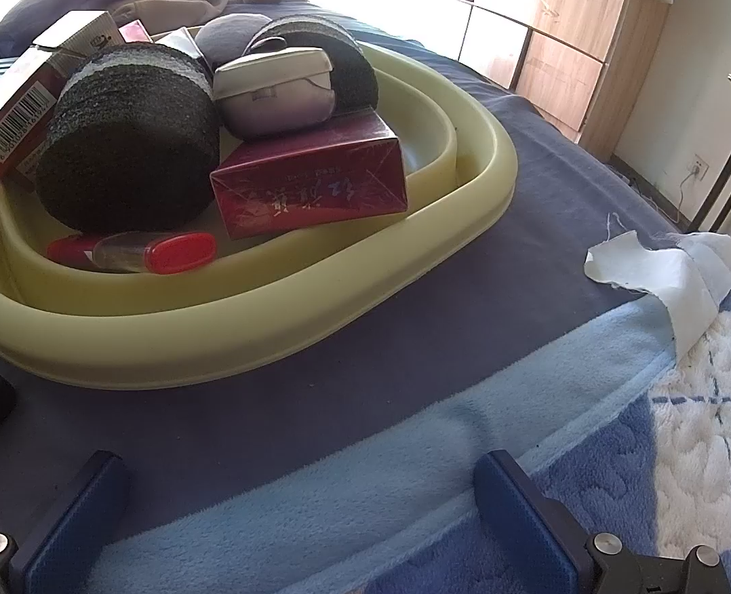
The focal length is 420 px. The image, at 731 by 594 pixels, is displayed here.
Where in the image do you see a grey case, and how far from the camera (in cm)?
(277, 90), 12.9 cm

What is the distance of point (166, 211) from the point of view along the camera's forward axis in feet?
0.397

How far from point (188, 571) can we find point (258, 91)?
0.146m

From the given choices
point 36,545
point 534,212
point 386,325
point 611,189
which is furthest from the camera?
point 611,189

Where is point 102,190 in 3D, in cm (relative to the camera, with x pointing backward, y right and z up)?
(-10.8, -8.0, 3.5)

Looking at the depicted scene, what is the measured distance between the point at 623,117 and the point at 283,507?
6.254 feet

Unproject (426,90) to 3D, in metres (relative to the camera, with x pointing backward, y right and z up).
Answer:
(-0.198, 0.035, 0.107)

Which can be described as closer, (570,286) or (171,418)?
(171,418)

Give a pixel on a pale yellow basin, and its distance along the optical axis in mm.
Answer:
[229, 341], 91 mm

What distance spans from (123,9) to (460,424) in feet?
1.541

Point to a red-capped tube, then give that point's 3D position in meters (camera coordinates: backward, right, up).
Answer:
[141, 249], at (-0.102, -0.061, 0.014)

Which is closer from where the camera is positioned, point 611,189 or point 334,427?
point 334,427

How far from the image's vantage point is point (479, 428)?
11.5cm

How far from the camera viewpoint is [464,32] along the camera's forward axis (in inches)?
60.77

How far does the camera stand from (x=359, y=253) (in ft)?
0.366

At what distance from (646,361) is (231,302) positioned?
152mm

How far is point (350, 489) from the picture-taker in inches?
3.85

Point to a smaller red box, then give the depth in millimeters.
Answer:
[310, 185], 116 millimeters

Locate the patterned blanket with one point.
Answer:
(704, 449)

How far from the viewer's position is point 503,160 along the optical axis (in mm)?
153

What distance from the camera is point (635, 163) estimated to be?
4.866 feet

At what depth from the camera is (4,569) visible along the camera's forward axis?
4.2cm
